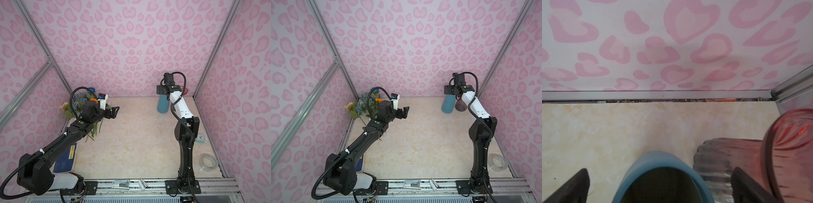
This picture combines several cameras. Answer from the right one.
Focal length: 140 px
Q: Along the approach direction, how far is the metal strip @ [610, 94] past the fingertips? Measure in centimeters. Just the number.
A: 26.0
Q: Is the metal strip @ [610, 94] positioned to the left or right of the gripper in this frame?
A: left
